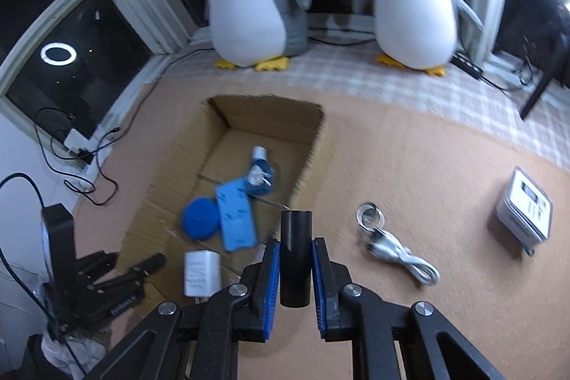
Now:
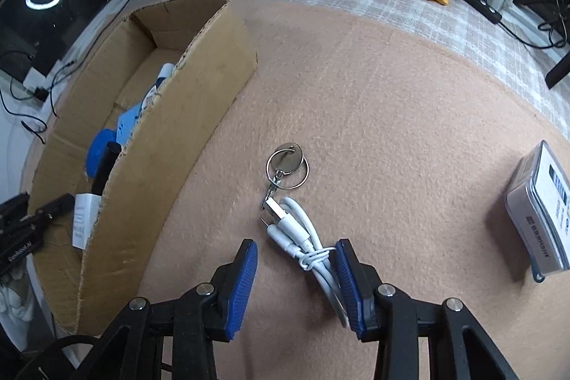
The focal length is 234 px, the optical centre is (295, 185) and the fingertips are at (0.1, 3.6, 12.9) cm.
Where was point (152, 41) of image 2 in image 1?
[225, 122]
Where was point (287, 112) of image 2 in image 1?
[360, 182]
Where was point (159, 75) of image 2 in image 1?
[255, 156]
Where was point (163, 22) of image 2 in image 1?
[242, 109]
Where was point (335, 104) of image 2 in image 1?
[388, 173]
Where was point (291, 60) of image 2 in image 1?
[352, 143]
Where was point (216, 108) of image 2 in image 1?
[316, 184]
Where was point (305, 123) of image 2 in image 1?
[373, 188]
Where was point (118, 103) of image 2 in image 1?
[205, 175]
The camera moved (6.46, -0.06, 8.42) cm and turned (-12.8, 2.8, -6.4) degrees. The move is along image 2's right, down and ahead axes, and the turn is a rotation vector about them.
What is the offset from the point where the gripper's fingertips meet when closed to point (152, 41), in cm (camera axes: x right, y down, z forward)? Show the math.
Same point in image 1: (225, 122)
Lens distortion: too large to triangulate
Depth by eye ≈ 18.9 cm
Right of the camera ≈ -16.2 cm
Down from the camera ≈ -16.4 cm
From the fingertips = (right, down, depth) − fingertips = (-16.2, -16.4, 18.9) − (0.1, 3.6, 12.9) = (-16.3, -20.0, 6.0) cm
Would closing now pinch that exact spot? no
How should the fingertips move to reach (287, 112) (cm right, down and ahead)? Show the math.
Same point in image 1: (360, 182)
Lens distortion: small
With the camera's turn undone = (360, 182) rotated by (12.8, -2.8, 6.4) degrees = (352, 136)
Shift in x = 352 − 287 = 65 px
Pixels from centre = 352 − 295 = 57 px
Depth = (focal length × move right − pixels from centre × move ahead) ÷ shift = (234 × 6.46 − 57 × 8.42) ÷ 65 = (1511.64 − 479.94) ÷ 65 = 1031.7 ÷ 65 = 15.9 cm
Right of the camera ≈ -0.6 cm
Down from the camera ≈ -5.1 cm
From the fingertips = (right, down, depth) − fingertips = (-0.6, -5.1, 15.9) − (0.1, 3.6, 12.9) = (-0.7, -8.7, 3.0) cm
Would closing now pinch that exact spot? no
